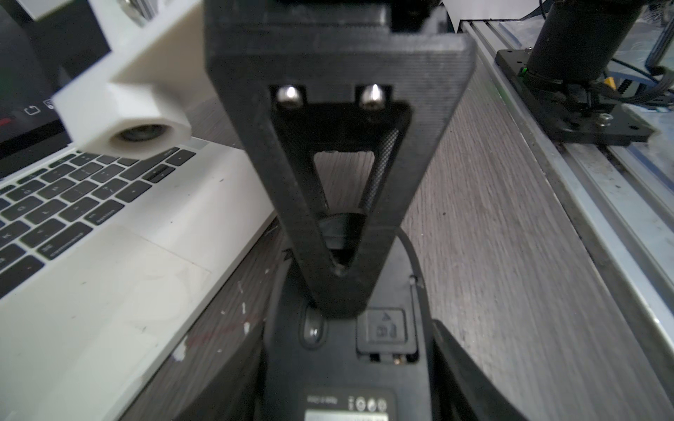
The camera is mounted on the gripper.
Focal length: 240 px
| estimated 3D distance, the spot at pixel 578,73 to the spot at pixel 349,271 | 11.6 inches |
| distance from camera to the spot at pixel 578,73 | 8.7 inches |
| depth order the spot at pixel 443,176 vs the spot at pixel 529,227 - farther | the spot at pixel 443,176 |
| straight-line distance the spot at pixel 529,227 to the spot at pixel 270,267 | 6.0 inches |
| the spot at pixel 156,179 depth value | 6.7 inches |
| farther from lens, the spot at pixel 349,271 or the spot at pixel 270,267 | the spot at pixel 270,267 |
